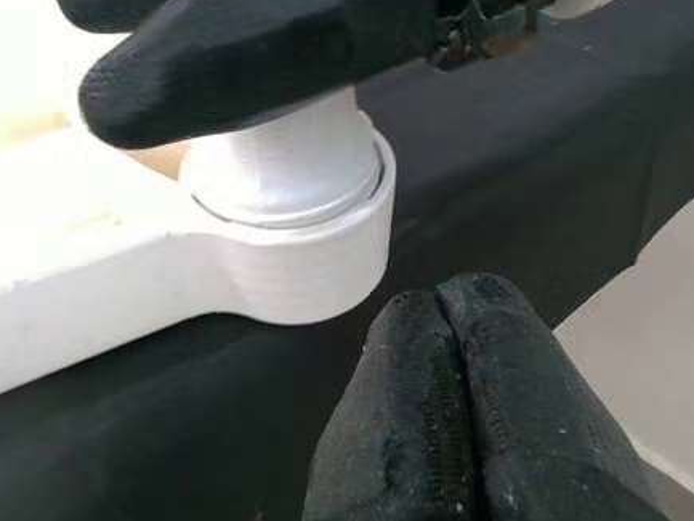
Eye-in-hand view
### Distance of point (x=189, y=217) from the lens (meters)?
I'd say 0.184 m.

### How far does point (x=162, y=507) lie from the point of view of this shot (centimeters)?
20.6 cm, roughly.

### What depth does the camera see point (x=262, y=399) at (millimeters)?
Depth: 211 mm.

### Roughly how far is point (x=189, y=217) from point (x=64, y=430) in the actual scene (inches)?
Roughly 2.8 in in a straight line.

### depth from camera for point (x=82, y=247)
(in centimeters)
Depth: 18.7 cm.

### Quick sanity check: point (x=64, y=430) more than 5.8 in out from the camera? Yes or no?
Yes

